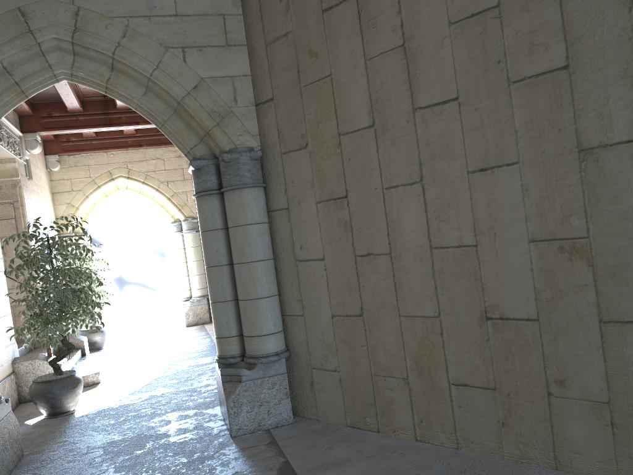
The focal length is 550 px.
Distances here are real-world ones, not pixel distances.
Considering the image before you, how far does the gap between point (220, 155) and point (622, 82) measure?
2.23 meters

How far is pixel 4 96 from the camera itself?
125 inches

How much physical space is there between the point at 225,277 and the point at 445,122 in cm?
169

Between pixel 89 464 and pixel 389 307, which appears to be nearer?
pixel 389 307

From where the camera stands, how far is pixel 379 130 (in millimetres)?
2852

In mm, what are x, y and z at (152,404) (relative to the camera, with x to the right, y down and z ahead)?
(-1318, 1137, 4415)

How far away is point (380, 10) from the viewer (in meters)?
2.76

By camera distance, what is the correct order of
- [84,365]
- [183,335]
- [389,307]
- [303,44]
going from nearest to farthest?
[389,307]
[303,44]
[84,365]
[183,335]

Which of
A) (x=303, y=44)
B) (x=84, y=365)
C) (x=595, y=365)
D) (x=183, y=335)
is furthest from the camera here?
(x=183, y=335)

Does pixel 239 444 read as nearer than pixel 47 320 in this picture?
Yes

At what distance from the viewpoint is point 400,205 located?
9.25 feet

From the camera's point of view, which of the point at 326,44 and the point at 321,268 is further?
the point at 321,268

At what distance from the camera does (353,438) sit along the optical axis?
3.09 metres

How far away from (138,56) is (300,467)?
8.22 ft

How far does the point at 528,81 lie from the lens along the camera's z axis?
2.28m

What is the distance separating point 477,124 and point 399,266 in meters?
0.82

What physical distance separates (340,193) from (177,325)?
696cm

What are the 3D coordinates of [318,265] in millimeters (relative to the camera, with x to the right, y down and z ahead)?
(13, 16, 3297)

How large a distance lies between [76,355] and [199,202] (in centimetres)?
364

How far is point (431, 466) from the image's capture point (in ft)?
8.55

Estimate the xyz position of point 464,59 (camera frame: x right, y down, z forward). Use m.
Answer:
(0.67, -0.92, 2.47)

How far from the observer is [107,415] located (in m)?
4.25

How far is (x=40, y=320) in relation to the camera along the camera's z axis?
4577 mm
